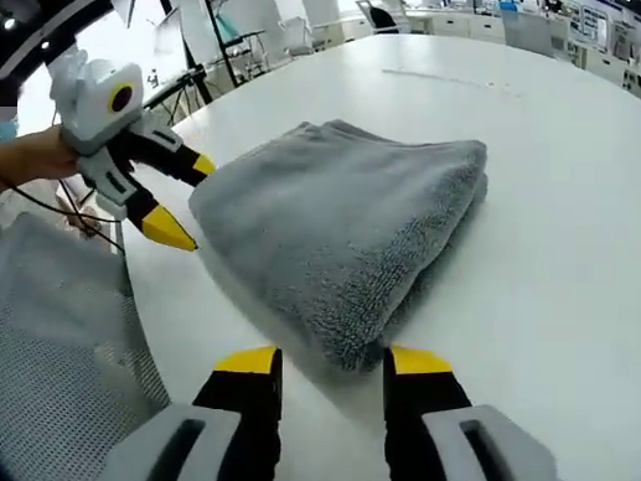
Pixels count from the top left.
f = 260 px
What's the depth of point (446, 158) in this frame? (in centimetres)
14.6 centimetres

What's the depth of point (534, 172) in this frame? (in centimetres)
18.1 centimetres

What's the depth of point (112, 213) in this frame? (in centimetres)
16.2 centimetres

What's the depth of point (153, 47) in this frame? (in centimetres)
66.0 centimetres

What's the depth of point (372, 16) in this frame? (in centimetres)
174.5 centimetres

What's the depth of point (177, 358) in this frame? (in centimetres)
16.1 centimetres

